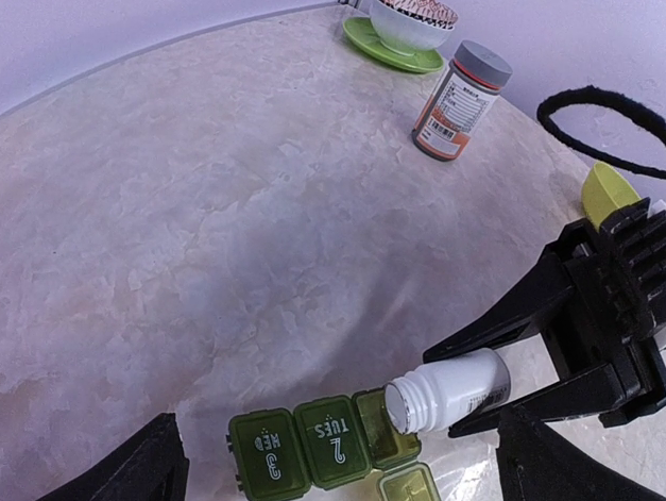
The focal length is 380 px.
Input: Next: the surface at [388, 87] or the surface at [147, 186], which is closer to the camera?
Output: The surface at [147, 186].
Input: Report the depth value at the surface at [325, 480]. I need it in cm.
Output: 14.1 cm.
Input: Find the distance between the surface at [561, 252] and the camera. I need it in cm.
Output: 16.4 cm.
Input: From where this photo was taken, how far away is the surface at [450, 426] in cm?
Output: 15.4 cm.
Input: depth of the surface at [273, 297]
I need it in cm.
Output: 21.2 cm.
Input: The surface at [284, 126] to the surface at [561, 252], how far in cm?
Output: 23.4 cm.
